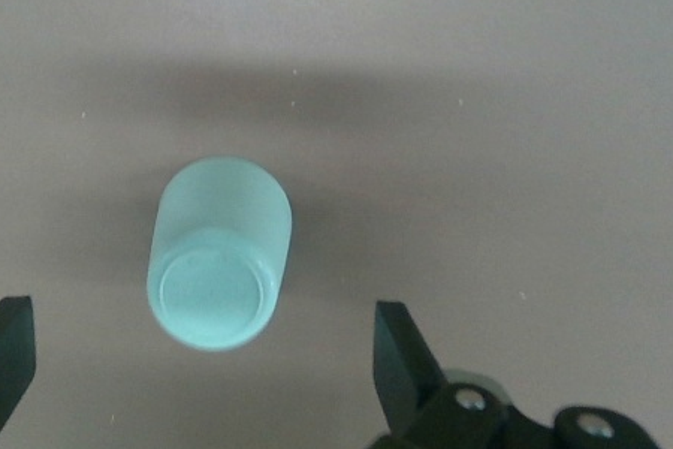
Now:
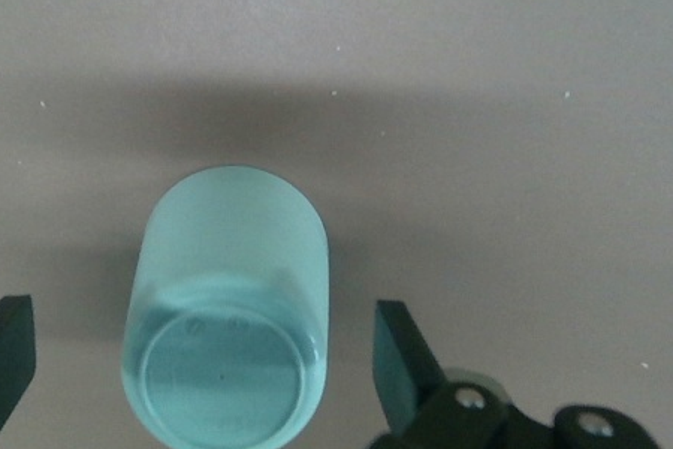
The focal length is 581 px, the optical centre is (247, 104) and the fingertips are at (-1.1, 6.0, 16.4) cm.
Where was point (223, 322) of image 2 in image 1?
[211, 259]
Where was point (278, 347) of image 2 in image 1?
[246, 275]
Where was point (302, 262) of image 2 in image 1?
[268, 224]
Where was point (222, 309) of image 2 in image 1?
[210, 250]
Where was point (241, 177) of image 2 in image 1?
[232, 166]
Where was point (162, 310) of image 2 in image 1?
[172, 251]
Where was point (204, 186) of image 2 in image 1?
[204, 171]
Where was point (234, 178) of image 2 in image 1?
[226, 167]
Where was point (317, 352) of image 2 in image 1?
[272, 278]
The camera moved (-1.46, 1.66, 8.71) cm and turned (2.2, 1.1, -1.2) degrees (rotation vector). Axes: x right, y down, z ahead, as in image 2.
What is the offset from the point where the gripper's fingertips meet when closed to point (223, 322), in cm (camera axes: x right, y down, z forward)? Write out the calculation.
In image 1: (211, 259)
Lens distortion: small
Corrected for the turn = (211, 259) rotated by (-2.2, -1.1, 1.2) degrees = (196, 282)
Disparity in y = 282 - 322 = -40 px
Pixels from centre = 282 - 104 = 178 px
Depth = (focal length * move down - pixels from centre * move ahead) / disparity = (581 * 1.66 - 178 * 8.71) / (-40) = (964.46 - 1550.38) / (-40) = -585.92 / (-40) = 14.6 cm
Right of the camera = (x - centre x) * depth / focal length = (223 - 247) * 14.6 / 581 = -0.6 cm
Down from the camera = (y - centre y) * depth / focal length = (322 - 104) * 14.6 / 581 = 5.5 cm
From the fingertips = (right, down, depth) - fingertips = (-0.6, 5.5, 14.6) - (-1.1, 6.0, 16.4) = (0.5, -0.5, -1.8) cm
Would the fingertips close on that exact spot? yes
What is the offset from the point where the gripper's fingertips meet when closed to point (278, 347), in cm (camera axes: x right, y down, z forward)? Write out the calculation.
In image 1: (246, 275)
Lens distortion: small
Corrected for the turn = (246, 275) rotated by (-2.2, -1.1, 1.2) degrees = (231, 299)
Disparity in y = 299 - 347 = -48 px
Pixels from centre = 299 - 104 = 195 px
Depth = (focal length * move down - pixels from centre * move ahead) / disparity = (581 * 1.66 - 195 * 8.71) / (-48) = (964.46 - 1698.45) / (-48) = -733.99 / (-48) = 15.3 cm
Right of the camera = (x - centre x) * depth / focal length = (278 - 247) * 15.3 / 581 = 0.8 cm
Down from the camera = (y - centre y) * depth / focal length = (347 - 104) * 15.3 / 581 = 6.4 cm
From the fingertips = (right, down, depth) - fingertips = (0.8, 6.4, 15.3) - (-1.1, 6.0, 16.4) = (1.9, 0.4, -1.1) cm
Would the fingertips close on that exact spot? yes
